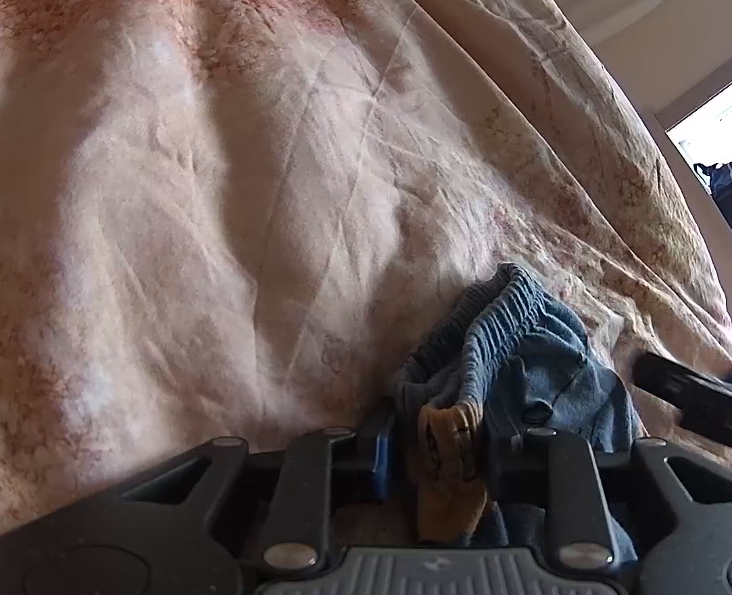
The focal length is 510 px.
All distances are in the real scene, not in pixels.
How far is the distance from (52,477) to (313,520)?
0.183ft

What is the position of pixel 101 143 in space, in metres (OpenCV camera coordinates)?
(-0.069, -0.038, 0.112)

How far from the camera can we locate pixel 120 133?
0.385 ft

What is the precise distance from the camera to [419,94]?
25.8cm

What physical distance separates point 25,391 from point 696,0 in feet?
5.851

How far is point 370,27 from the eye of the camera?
10.07 inches

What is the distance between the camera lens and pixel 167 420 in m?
0.108

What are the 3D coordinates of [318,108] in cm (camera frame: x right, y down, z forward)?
(-1.9, -6.9, 17.6)

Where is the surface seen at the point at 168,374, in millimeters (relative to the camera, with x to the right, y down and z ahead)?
(-48, 18, 113)

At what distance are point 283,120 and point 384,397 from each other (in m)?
0.097

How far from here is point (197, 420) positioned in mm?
112

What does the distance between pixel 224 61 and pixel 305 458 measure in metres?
0.141

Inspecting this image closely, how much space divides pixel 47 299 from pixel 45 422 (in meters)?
0.026

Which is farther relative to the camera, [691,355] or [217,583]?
[691,355]

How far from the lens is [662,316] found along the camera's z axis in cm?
29.9

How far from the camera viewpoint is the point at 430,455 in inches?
4.69

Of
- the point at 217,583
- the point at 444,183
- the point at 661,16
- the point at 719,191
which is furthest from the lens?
the point at 719,191

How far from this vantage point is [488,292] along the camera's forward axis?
172 mm

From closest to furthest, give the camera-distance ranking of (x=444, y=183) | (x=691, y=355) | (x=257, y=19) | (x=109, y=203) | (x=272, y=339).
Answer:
(x=109, y=203) → (x=272, y=339) → (x=257, y=19) → (x=444, y=183) → (x=691, y=355)

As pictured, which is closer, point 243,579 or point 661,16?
point 243,579

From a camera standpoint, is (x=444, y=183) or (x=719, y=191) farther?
(x=719, y=191)

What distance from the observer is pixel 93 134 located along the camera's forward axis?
11.0cm

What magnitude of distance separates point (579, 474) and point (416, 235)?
0.400ft
